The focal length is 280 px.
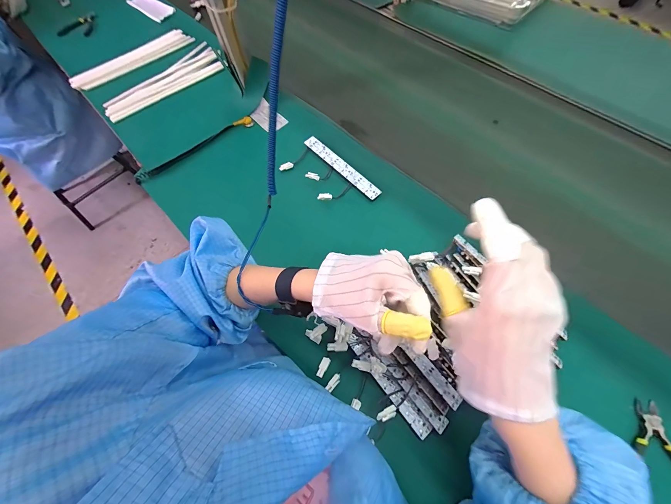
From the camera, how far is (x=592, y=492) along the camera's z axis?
8.36 inches

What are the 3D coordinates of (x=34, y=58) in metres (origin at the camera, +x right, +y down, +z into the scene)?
(-1.553, -0.995, 1.470)

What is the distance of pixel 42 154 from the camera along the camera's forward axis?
1.340 m

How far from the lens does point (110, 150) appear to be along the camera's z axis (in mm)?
1495

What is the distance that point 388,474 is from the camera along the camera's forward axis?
0.861ft

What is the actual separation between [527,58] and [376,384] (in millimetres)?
956

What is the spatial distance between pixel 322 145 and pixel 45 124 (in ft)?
5.048

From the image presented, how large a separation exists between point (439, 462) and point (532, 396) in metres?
0.207

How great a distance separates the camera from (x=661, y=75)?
67.9 cm

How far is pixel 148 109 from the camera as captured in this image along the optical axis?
29.54 inches

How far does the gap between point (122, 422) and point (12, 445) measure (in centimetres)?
5.0

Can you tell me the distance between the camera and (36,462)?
15.5 centimetres

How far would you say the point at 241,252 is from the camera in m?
0.379

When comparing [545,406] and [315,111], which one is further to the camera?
[315,111]

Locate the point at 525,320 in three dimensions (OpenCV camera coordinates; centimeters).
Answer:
(13.1, 4.7, 19.5)

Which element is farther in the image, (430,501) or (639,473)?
(430,501)

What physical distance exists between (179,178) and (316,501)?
62.3 cm

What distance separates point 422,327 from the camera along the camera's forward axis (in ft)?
0.703

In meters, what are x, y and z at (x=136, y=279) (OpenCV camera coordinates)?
(-0.244, 0.033, 0.349)

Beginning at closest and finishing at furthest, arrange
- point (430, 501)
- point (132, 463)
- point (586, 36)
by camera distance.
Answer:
point (132, 463) < point (430, 501) < point (586, 36)

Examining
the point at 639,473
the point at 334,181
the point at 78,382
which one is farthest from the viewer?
the point at 334,181

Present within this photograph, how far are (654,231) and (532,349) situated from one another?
0.693 meters

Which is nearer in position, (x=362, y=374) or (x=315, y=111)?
(x=362, y=374)
